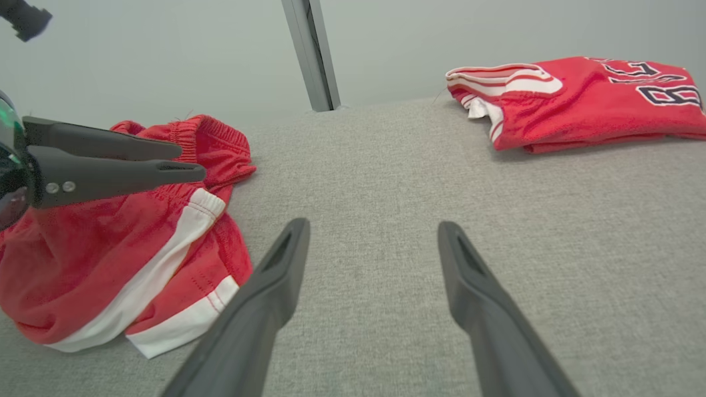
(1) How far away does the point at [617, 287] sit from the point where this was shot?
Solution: 16.6 centimetres.
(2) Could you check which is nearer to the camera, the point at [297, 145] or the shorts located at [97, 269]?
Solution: The shorts located at [97, 269].
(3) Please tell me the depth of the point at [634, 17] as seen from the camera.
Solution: 54.2 centimetres.
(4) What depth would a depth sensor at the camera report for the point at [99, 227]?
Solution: 20.0 centimetres.
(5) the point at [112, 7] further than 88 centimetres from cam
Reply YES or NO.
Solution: NO.
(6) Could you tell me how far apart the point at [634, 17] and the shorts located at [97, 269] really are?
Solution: 82.5 centimetres.
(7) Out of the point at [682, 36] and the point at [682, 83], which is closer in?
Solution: The point at [682, 83].
